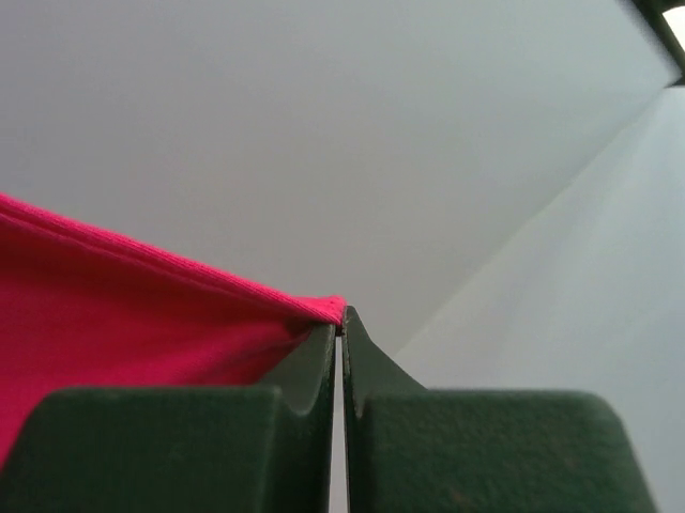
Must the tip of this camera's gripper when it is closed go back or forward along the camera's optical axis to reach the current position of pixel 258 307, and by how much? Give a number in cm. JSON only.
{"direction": "back", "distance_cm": 2.5}

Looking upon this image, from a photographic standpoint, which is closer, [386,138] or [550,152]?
[386,138]

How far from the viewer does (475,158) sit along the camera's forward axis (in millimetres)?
584

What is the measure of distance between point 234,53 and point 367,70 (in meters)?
0.16

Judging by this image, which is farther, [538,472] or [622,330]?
[622,330]

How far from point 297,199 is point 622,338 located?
1.419 ft

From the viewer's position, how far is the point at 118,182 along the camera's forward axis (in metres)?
0.51

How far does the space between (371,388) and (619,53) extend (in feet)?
2.32

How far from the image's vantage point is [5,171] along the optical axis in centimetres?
48.5

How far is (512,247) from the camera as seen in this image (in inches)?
25.20

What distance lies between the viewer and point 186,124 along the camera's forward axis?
1.624 ft

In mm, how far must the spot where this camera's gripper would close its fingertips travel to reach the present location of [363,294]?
475

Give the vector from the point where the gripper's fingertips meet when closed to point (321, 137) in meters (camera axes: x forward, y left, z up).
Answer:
(0.384, 0.026, 0.176)

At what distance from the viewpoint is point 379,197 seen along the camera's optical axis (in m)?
0.57

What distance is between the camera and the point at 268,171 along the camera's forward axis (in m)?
0.54

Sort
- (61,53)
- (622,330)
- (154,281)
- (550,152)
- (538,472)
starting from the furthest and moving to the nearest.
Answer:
(550,152), (622,330), (61,53), (154,281), (538,472)

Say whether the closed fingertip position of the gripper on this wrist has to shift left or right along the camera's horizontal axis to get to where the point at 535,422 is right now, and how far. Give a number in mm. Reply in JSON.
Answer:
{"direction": "right", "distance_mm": 16}

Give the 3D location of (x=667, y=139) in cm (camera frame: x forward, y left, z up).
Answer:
(57.4, -44.8, 16.8)

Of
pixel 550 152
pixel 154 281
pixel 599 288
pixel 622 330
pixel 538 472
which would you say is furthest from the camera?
pixel 550 152

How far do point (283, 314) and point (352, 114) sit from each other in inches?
17.82

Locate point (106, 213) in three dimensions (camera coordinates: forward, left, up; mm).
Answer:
(519, 294, 60)

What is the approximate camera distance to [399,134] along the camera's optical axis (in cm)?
55.1

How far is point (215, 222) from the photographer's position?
547 mm

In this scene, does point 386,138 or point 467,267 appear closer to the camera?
point 386,138

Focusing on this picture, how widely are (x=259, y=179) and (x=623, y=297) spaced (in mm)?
477

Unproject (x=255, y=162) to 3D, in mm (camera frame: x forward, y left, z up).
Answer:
(530, 110, 124)

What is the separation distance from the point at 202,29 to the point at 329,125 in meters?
0.17
